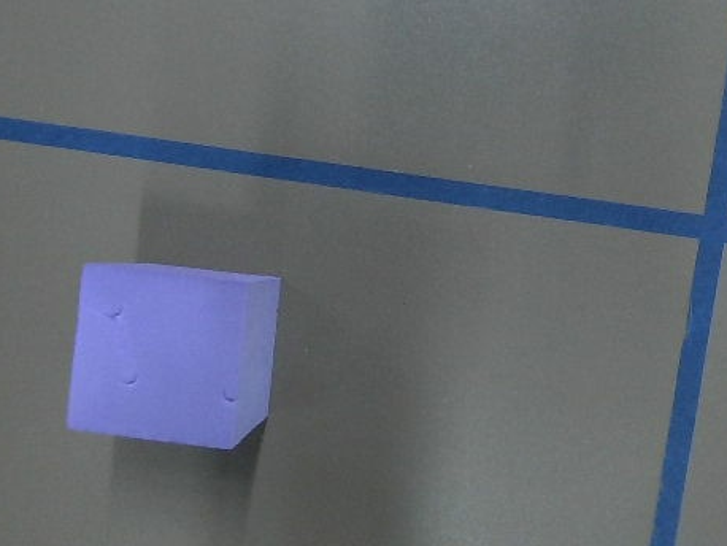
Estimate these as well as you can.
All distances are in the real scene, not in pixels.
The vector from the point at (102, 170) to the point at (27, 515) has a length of 15.8 centimeters.
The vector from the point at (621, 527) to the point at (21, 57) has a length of 33.2 centimeters.
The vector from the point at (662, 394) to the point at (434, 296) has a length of 10.4 centimeters.
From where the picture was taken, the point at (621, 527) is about 30.9 centimeters away.
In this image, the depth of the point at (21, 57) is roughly 32.7 centimeters.
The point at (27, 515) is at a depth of 33.1 centimeters.
